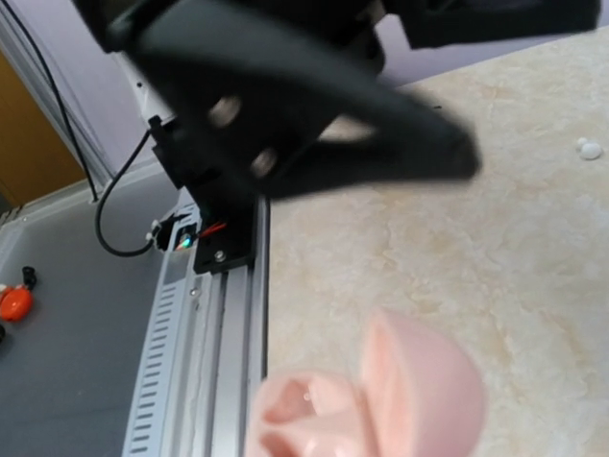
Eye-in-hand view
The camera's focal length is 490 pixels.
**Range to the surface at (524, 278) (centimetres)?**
Approx. 37.4cm.

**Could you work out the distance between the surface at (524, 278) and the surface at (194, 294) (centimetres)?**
Approx. 31.8cm.

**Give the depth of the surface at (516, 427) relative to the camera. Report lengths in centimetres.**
Approx. 29.3cm.

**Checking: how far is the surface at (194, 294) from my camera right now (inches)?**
Approx. 19.6in.

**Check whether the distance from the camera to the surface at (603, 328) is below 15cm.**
No.

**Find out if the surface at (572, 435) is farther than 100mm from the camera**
Yes.

